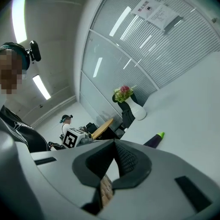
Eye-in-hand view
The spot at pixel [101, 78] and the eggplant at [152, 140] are 147 cm apart.
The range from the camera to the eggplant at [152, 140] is 21 cm.
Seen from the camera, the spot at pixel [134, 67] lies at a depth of 77 cm.
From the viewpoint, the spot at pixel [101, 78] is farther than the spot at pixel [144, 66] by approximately 70 cm.
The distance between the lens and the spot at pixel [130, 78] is 94 cm.
